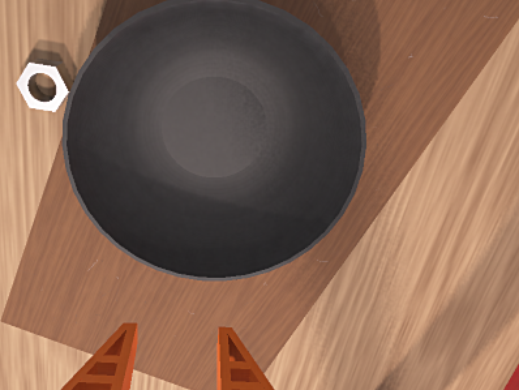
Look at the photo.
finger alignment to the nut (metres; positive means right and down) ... (-0.115, -0.031)
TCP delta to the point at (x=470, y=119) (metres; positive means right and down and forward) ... (0.202, -0.013, 0.216)
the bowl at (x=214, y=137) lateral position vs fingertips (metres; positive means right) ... 0.015
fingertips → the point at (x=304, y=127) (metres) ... 0.220
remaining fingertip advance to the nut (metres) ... 0.216
